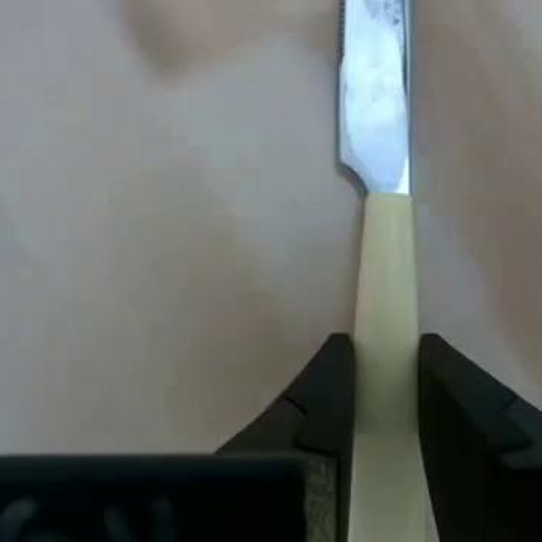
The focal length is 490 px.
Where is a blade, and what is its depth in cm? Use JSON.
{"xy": [375, 76], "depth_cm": 10.8}
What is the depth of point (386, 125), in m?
0.108
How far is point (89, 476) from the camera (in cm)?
3.4
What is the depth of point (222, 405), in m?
0.106
